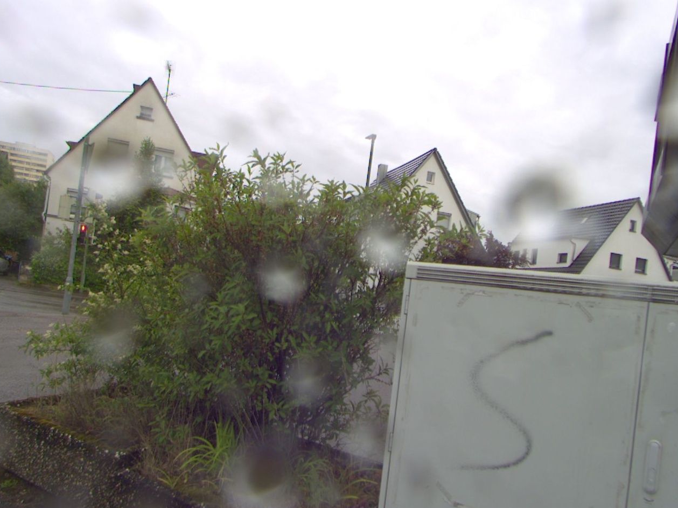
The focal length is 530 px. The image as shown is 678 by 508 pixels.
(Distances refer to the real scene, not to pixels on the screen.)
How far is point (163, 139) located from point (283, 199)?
2.40 feet

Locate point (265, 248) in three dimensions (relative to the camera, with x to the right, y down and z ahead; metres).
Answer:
(-0.35, -0.02, 2.54)

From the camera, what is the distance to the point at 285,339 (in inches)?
108

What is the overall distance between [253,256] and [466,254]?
3.38ft

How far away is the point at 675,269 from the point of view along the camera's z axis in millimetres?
44928

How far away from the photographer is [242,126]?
109 inches

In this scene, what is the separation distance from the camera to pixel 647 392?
69.8 inches

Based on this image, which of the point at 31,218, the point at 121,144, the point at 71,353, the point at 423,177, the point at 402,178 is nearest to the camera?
the point at 423,177

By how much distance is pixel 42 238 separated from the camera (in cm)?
3020

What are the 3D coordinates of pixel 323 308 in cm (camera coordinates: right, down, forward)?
(-9, 31, 308)

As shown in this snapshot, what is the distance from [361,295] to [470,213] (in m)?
33.0

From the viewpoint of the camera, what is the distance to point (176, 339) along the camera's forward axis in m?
3.38

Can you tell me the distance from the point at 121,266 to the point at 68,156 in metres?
6.80

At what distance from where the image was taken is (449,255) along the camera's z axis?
103 inches

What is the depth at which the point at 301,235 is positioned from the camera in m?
2.77

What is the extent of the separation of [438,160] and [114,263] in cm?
2450

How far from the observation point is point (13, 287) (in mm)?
22195

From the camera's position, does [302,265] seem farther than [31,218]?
No

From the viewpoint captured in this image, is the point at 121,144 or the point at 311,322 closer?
the point at 311,322

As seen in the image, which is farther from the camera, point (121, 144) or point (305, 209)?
point (121, 144)

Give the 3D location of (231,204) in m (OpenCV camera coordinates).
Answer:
(-0.60, -0.26, 2.97)

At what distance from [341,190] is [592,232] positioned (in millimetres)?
40675

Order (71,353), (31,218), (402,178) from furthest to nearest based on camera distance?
(31,218)
(71,353)
(402,178)
